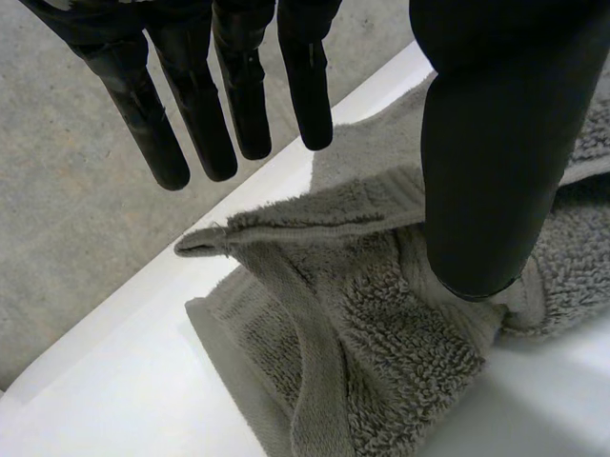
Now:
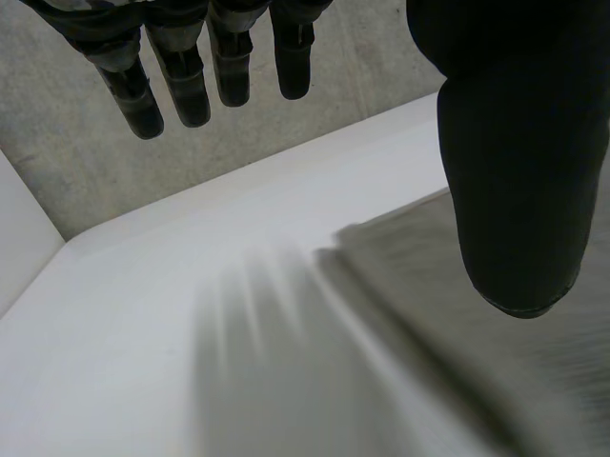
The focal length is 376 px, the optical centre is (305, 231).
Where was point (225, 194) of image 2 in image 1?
[175, 268]
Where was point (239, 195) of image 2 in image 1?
[191, 264]
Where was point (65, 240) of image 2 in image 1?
[3, 390]
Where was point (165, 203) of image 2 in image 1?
[111, 302]
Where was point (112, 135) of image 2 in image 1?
[22, 247]
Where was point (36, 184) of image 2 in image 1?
out of view
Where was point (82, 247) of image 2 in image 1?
[21, 394]
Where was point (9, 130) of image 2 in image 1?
out of view
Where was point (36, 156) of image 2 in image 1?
out of view
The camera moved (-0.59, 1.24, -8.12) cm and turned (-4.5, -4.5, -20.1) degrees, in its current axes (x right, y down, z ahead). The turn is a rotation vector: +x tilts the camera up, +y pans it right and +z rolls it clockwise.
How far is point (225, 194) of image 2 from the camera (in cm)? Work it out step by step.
Match in image 1: (175, 268)
Lens distortion: small
Corrected for the turn = (175, 268) rotated by (4.5, 4.5, 20.1) degrees = (207, 198)
Shift in x = 207 - 225 = -18 px
Pixels from centre = 207 - 305 = -98 px
Depth = (focal length * move right - pixels from centre * move ahead) / shift = (376 * (-0.59) - (-98) * (-8.12)) / (-18) = (-221.84 - 795.76) / (-18) = -1017.6 / (-18) = 56.5 cm
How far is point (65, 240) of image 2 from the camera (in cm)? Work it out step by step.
Match in image 1: (3, 390)
Lens distortion: small
Corrected for the turn = (3, 390) rotated by (4.5, 4.5, 20.1) degrees = (25, 250)
Shift in x = 25 - 65 = -40 px
Pixels from centre = 25 - 305 = -280 px
Depth = (focal length * move right - pixels from centre * move ahead) / shift = (376 * (-0.59) - (-280) * (-8.12)) / (-40) = (-221.84 - 2273.6) / (-40) = -2495.44 / (-40) = 62.4 cm
